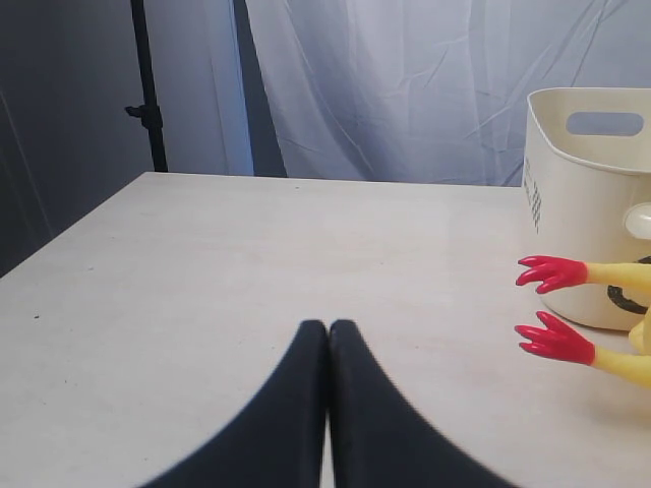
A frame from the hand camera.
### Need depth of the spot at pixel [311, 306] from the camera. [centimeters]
45.4 cm

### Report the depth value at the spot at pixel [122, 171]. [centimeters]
126.8 cm

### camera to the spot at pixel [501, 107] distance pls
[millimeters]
767 mm

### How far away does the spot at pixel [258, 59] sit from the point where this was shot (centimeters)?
93.9 cm

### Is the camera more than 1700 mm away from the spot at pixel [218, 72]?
no

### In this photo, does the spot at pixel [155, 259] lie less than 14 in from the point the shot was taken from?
no

